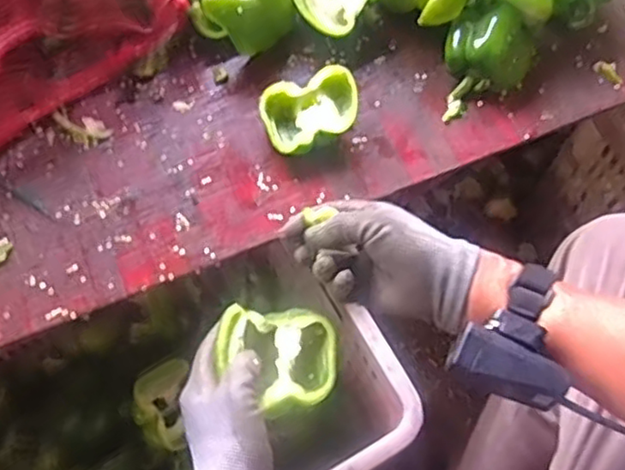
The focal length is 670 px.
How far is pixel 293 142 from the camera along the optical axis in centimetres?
58.6

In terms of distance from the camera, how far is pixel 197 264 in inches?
21.82

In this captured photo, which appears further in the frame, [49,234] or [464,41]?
[464,41]

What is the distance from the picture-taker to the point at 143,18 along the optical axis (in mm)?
618

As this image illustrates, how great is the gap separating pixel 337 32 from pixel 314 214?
0.231 meters

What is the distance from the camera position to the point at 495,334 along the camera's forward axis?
1.336 ft

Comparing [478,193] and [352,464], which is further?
[478,193]

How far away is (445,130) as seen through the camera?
62.7 cm

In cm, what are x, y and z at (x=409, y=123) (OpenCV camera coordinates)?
(9.2, -10.5, 63.0)

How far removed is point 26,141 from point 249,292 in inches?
13.58

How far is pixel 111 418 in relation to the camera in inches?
28.17

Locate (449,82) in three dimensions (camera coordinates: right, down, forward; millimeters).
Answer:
(133, -148, 646)

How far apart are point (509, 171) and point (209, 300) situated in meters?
0.468

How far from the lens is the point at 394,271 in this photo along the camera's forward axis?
46.4 cm

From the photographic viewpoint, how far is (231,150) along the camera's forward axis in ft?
1.983

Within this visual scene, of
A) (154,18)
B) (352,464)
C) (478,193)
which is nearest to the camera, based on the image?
(352,464)

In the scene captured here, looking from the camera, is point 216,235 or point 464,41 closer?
point 216,235

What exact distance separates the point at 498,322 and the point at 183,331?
48.6 cm

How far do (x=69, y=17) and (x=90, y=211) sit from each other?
0.674 ft

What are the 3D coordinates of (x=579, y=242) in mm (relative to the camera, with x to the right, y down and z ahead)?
(232, 6, 577)

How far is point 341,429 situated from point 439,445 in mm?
129

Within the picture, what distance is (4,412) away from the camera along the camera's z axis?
31.38 inches

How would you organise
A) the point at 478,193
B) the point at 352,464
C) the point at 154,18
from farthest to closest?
the point at 478,193 > the point at 154,18 > the point at 352,464
